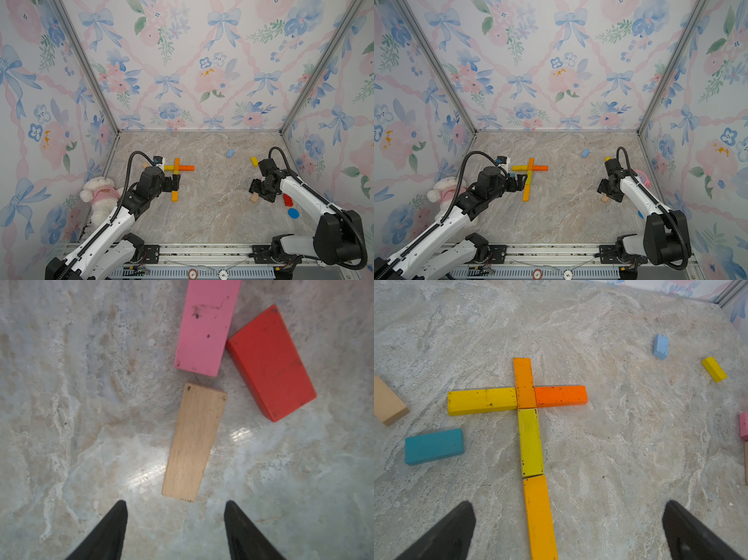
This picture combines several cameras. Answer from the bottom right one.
Prompt: Is the lime block near (x=530, y=443) further left than the gripper is? (yes/no)
Response: yes

Prompt: In this picture, the teal block near (x=433, y=445) is left of the gripper or right?
Response: left

Prompt: is the orange-red block near (x=560, y=396) more right than the gripper fingers
(yes/no)
Response: no

